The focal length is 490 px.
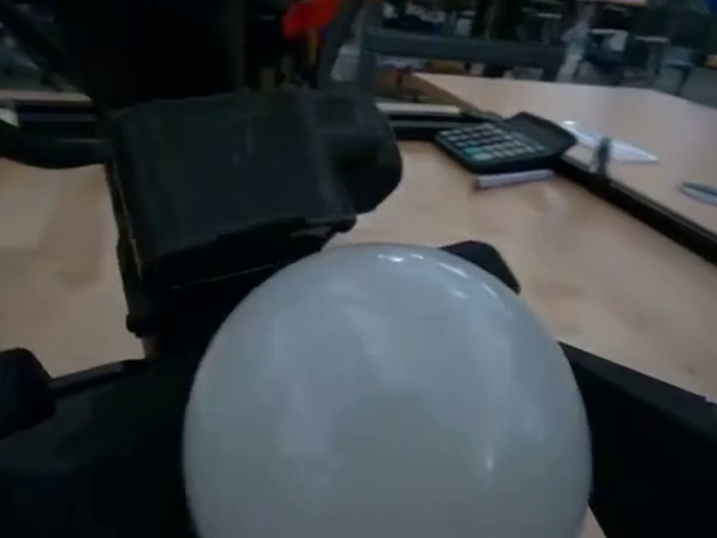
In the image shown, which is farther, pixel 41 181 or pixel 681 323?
pixel 41 181

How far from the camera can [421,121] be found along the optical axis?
675 mm

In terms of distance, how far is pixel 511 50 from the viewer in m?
2.464

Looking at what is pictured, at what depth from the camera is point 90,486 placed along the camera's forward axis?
0.194ft

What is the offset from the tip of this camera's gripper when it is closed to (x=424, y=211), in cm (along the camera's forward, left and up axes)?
(36.1, -5.8, 7.4)

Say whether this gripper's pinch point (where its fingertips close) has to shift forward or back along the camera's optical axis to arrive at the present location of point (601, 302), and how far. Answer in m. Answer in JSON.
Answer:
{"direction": "forward", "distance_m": 0.266}

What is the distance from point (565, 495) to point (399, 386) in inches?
1.09

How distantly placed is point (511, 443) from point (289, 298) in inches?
1.47

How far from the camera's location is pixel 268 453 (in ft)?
0.208

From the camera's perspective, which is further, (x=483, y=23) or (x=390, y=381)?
(x=483, y=23)

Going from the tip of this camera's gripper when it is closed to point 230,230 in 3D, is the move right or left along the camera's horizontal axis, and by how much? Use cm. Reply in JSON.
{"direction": "left", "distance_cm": 3.1}

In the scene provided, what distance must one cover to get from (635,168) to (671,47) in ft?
14.083

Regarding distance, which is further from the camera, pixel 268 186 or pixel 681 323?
pixel 681 323

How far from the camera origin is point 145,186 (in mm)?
96

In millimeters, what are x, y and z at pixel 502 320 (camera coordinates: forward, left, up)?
(75, -22, -8)

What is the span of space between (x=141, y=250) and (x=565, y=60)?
2927 mm

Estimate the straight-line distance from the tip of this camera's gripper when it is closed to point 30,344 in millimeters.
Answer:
236

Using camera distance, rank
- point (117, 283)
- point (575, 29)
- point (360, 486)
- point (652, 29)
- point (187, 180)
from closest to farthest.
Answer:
point (360, 486) < point (187, 180) < point (117, 283) < point (575, 29) < point (652, 29)

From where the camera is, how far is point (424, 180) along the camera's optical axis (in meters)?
0.539

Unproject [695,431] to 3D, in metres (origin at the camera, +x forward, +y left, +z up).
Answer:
(0.069, -0.046, -0.022)

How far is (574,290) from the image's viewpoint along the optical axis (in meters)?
0.385

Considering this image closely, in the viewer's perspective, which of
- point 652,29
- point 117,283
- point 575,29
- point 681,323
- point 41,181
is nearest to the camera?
point 117,283

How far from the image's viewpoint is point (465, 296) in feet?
0.249

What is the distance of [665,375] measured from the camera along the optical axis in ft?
1.030

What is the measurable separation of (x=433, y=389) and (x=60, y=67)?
0.455ft

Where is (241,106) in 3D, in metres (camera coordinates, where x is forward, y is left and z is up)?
(0.107, 0.026, 0.036)

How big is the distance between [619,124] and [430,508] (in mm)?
1013
